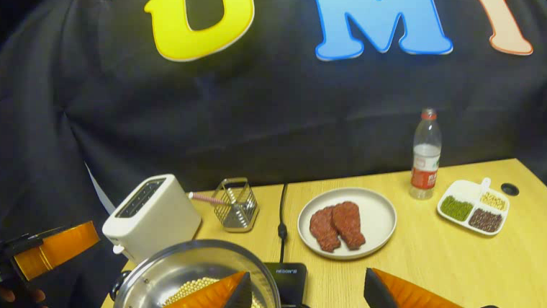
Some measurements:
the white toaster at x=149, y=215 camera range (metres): 0.377
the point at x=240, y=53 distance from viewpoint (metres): 0.505
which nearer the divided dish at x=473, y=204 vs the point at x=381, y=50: divided dish at x=473, y=204
